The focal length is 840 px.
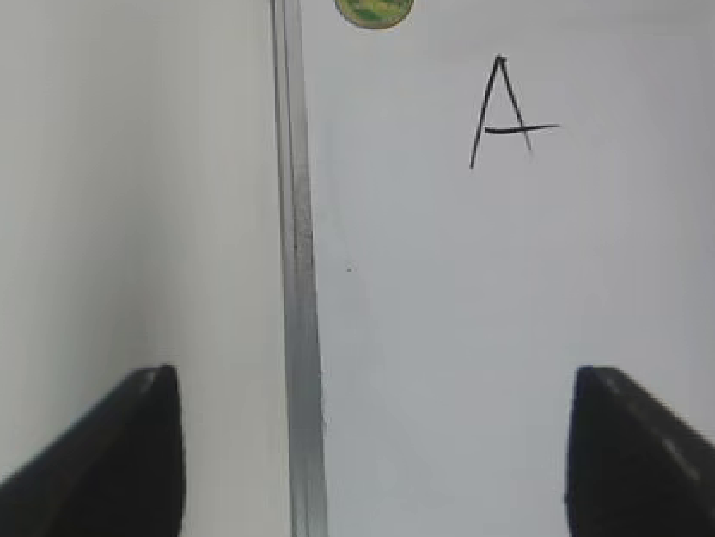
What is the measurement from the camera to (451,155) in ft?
1.750

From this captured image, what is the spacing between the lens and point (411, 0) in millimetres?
563

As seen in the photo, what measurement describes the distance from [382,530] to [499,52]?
12.15 inches

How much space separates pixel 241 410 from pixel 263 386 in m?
0.018

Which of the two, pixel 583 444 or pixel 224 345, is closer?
pixel 583 444

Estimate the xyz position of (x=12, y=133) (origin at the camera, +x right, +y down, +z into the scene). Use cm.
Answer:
(-21.3, -8.3, 51.6)

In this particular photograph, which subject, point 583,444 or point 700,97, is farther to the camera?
point 700,97

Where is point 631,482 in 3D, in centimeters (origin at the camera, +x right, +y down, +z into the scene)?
(3.1, 2.4, 9.8)

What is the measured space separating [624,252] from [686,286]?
0.135ft

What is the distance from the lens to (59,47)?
0.536m

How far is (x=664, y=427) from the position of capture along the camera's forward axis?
0.099 metres

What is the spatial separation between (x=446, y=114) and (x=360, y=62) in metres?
0.066

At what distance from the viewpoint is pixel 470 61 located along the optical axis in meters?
0.554

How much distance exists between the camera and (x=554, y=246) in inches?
20.52

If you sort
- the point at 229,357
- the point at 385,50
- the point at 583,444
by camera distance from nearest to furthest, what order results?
the point at 583,444
the point at 229,357
the point at 385,50

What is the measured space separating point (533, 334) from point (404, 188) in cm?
11.7

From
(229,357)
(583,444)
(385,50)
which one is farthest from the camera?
(385,50)

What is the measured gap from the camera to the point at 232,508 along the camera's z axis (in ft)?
1.528

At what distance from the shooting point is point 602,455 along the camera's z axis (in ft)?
0.350

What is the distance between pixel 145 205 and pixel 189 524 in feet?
0.604

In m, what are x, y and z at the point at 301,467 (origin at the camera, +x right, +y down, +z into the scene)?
(-0.031, 0.108, 0.473)

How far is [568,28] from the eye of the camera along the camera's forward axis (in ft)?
1.862

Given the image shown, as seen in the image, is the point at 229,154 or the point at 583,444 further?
the point at 229,154
